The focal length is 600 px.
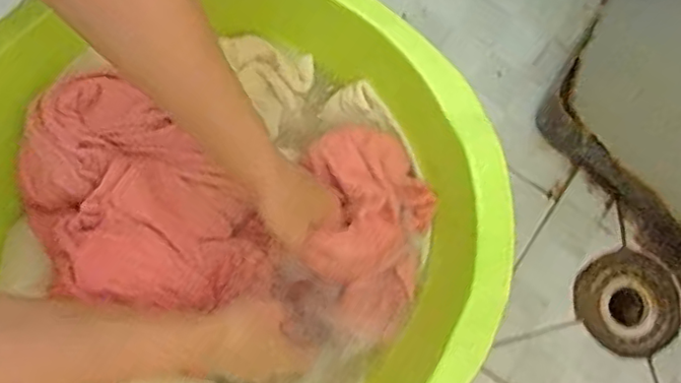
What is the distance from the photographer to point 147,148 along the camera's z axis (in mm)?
520

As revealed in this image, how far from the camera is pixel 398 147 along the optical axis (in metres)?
0.550

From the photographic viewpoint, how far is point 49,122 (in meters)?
0.490

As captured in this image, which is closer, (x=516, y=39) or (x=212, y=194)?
(x=212, y=194)

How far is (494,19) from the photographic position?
2.298 feet

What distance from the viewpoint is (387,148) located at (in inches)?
21.59

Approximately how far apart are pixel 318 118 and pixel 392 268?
0.497ft

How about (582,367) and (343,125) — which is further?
(582,367)

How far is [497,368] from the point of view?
609 mm

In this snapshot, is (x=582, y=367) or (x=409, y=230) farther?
(x=582, y=367)

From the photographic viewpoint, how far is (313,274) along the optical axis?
0.551 metres

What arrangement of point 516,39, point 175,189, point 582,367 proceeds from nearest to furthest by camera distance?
point 175,189 < point 582,367 < point 516,39

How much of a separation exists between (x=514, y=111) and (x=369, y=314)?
0.309 m

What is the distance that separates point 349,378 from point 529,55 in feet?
1.356

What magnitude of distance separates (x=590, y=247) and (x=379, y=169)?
0.259 m

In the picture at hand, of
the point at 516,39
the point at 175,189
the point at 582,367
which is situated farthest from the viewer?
the point at 516,39

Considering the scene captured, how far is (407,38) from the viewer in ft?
1.595

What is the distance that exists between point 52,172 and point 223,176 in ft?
0.462

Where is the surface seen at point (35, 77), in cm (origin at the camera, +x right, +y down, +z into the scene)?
(-25.6, -9.5, 50.5)

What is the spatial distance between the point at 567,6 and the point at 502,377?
0.403m

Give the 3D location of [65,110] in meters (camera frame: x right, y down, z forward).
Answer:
(-0.224, -0.066, 0.492)

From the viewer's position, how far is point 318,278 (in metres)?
0.550

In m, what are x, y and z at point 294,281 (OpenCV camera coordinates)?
(-0.042, 0.082, 0.552)
